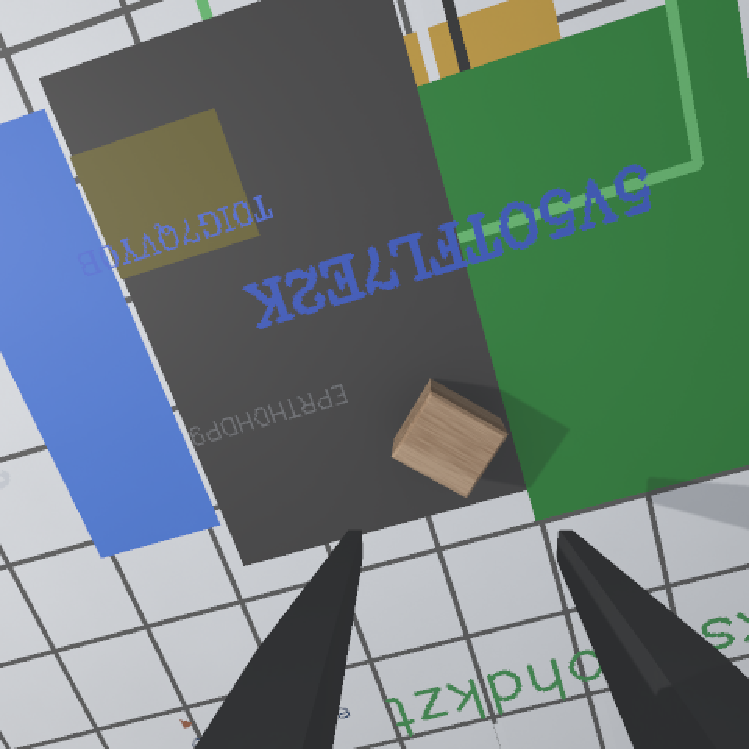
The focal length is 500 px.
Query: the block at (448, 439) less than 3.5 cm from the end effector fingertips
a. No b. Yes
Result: a
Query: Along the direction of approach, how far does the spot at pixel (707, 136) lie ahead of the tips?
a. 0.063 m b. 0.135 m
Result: a
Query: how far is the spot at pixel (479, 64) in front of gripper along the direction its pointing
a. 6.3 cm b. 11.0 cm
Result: a
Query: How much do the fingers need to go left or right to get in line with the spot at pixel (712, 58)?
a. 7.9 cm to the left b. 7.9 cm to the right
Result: b
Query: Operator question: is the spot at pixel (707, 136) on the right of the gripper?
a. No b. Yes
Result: b
